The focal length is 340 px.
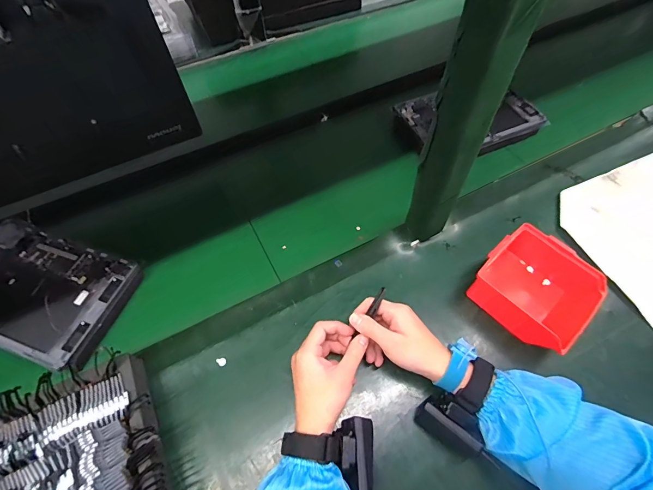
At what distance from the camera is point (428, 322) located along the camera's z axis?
18.68 inches

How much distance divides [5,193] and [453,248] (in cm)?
66.6

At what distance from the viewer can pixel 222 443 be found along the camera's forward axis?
40.1 centimetres

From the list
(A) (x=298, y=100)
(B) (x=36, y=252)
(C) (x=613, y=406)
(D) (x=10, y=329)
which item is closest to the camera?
(C) (x=613, y=406)

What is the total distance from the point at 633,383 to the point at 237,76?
3.251 feet

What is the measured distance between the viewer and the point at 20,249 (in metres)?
0.523

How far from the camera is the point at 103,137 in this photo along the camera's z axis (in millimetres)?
489

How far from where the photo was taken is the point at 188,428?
1.344ft

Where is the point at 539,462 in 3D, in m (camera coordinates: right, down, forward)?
(0.218, 0.223, 0.344)

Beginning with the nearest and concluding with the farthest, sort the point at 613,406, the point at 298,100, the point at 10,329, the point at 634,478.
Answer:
the point at 634,478
the point at 613,406
the point at 10,329
the point at 298,100

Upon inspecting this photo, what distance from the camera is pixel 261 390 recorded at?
1.423ft

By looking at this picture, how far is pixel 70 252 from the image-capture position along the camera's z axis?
1.699 ft

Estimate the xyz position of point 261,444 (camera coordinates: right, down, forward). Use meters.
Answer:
(-0.077, 0.239, 0.401)

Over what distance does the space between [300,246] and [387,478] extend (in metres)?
0.329

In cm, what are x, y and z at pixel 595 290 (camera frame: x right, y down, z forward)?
(35.9, 6.0, 44.9)

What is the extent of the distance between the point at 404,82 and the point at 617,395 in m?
0.670

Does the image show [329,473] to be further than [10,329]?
No

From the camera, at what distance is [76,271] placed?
0.500 metres

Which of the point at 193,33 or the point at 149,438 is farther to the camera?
the point at 193,33

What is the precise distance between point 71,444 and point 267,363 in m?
0.220

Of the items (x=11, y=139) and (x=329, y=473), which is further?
(x=11, y=139)

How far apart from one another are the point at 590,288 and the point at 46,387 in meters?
0.686

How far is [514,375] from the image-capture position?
1.293 feet
